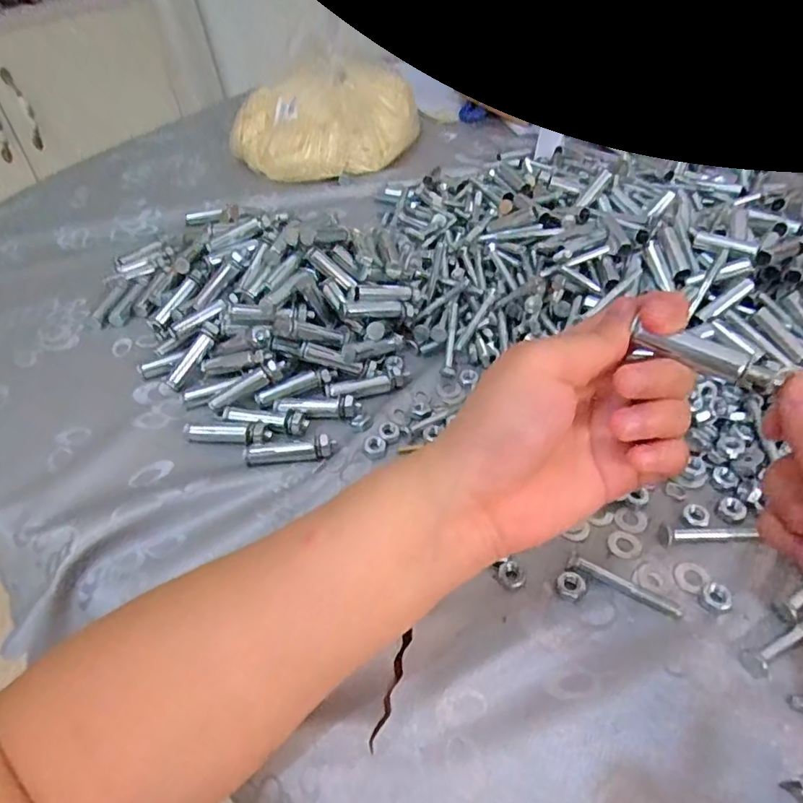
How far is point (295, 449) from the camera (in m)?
0.33
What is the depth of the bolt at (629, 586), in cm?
27.1
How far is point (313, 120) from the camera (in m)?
0.55
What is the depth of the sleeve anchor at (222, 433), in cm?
34.5
